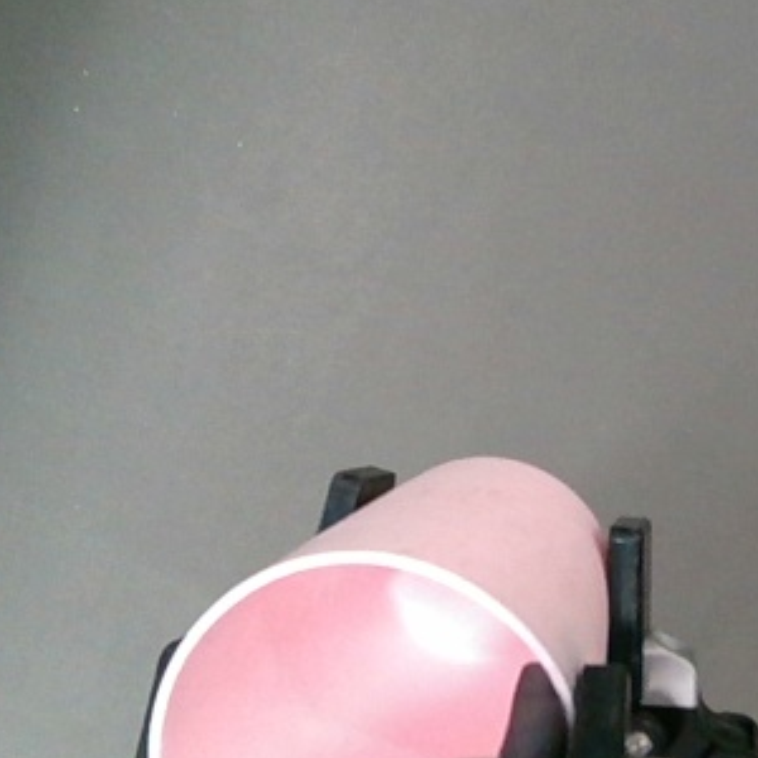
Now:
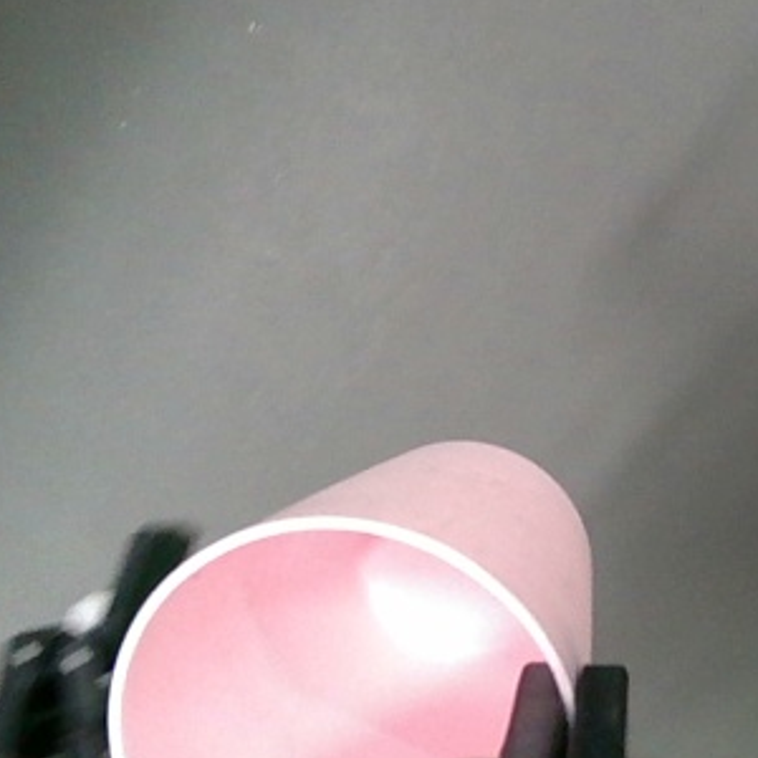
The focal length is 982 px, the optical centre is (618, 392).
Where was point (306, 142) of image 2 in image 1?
[265, 104]
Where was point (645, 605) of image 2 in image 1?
[664, 541]
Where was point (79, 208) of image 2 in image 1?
[45, 200]
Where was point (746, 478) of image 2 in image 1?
[751, 400]
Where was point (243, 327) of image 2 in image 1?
[226, 302]
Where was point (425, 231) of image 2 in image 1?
[396, 181]
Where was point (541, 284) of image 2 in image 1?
[520, 223]
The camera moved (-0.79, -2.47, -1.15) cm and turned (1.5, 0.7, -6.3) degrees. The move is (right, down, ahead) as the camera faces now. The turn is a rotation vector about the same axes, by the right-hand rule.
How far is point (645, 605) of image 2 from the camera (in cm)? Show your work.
Match in image 1: (664, 541)
Lens distortion: small
With the camera's turn undone = (664, 541) rotated by (-1.5, -0.7, 6.3) degrees = (634, 571)
Parallax in y = 571 − 605 = -34 px
Pixels from centre = 571 − 392 = 179 px
Depth = (focal length × move down − pixels from centre × move ahead) ÷ parallax = (982 × (-2.47) − 179 × (-1.15)) ÷ (-34) = (-2425.54 − (-205.85)) ÷ (-34) = -2219.69 ÷ (-34) = 65.3 cm
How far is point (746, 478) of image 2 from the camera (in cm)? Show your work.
Match in image 1: (751, 400)
Lens distortion: small
With the camera's turn undone = (751, 400) rotated by (-1.5, -0.7, 6.3) degrees = (736, 440)
Parallax in y = 440 − 478 = -38 px
Pixels from centre = 440 − 392 = 48 px
Depth = (focal length × move down − pixels from centre × move ahead) ÷ parallax = (982 × (-2.47) − 48 × (-1.15)) ÷ (-38) = (-2425.54 − (-55.2)) ÷ (-38) = -2370.34 ÷ (-38) = 62.4 cm
